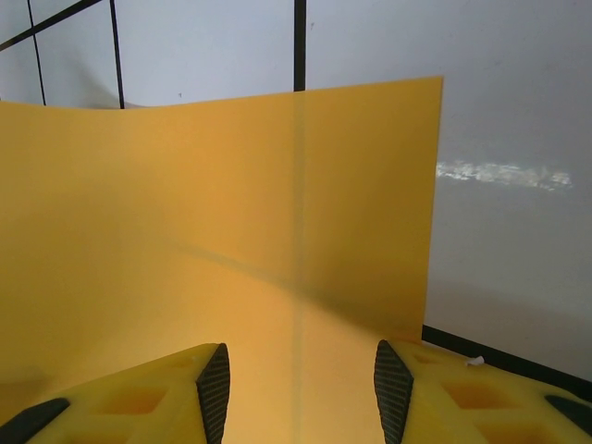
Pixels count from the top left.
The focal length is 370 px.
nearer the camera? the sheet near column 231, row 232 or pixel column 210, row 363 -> pixel column 210, row 363
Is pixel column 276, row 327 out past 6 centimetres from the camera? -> yes
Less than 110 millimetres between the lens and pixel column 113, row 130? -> no
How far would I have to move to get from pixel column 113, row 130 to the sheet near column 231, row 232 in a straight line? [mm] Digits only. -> 88
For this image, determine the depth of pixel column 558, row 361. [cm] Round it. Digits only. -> 7
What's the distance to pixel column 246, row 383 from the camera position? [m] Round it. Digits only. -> 0.14
